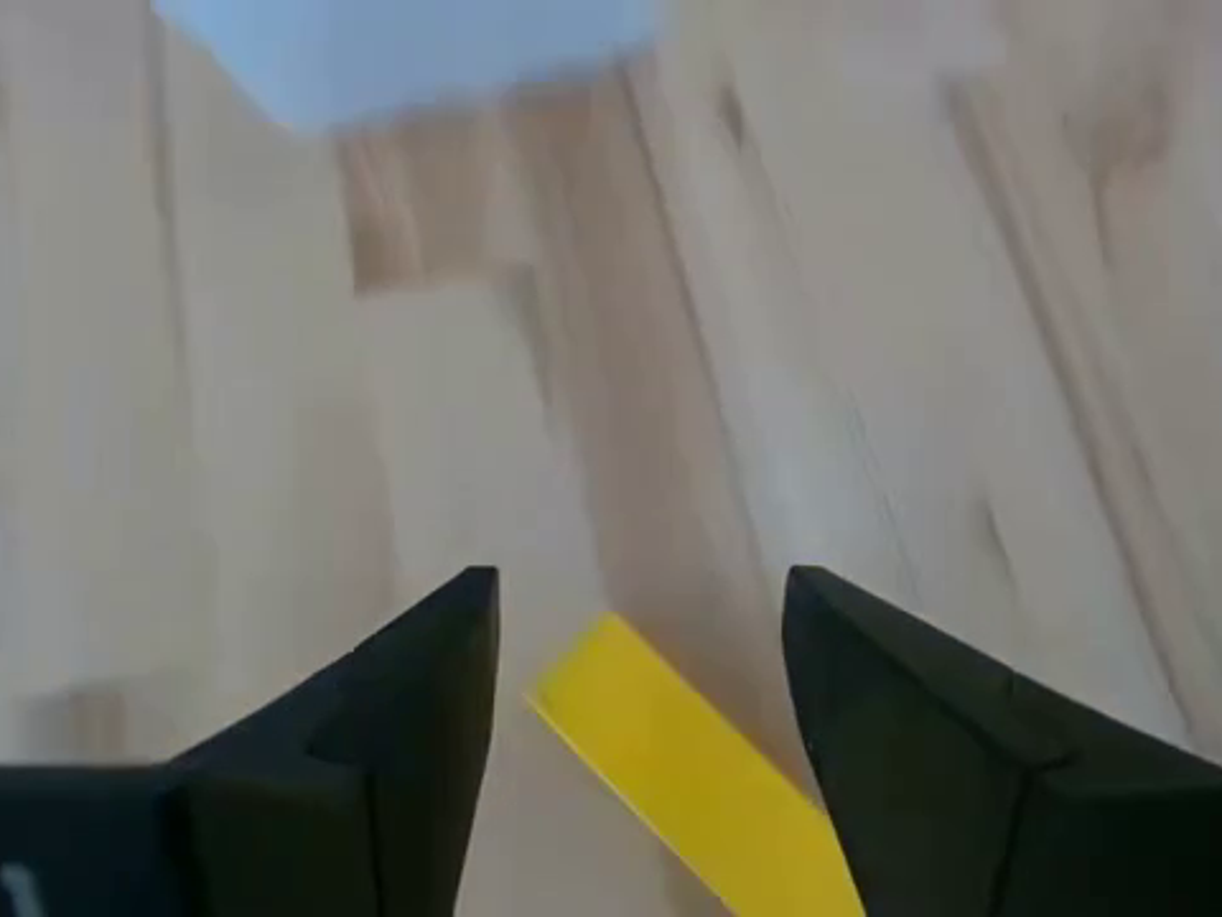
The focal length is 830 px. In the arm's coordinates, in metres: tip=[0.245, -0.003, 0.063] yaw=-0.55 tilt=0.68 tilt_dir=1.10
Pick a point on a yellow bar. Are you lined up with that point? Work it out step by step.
Yellow bar: pixel (698, 790)
Spot straight below the gripper: (639, 650)
Offset right in the image ≈ 0.011 m
Offset up in the image ≈ -0.027 m
Image right, in the arm's axes = (cos(yaw), sin(yaw)) = (cos(-0.55), sin(-0.55)) = (0.853, -0.523)
Image up, in the arm's axes = (-sin(yaw), cos(yaw)) = (0.523, 0.853)
Move = offset right * image right + offset up * image up = 0.011 * (0.853, -0.523) + (-0.027) * (0.523, 0.853) = (-0.005, -0.029) m
New position = tip + move = (0.245, -0.003) + (-0.005, -0.029) = (0.240, -0.032) m
Distance to move = sqrt((-0.005)^2 + (-0.029)^2) = 0.029 m
Lined up (within 0.02 m)? 0.029 >= 0.02, so no
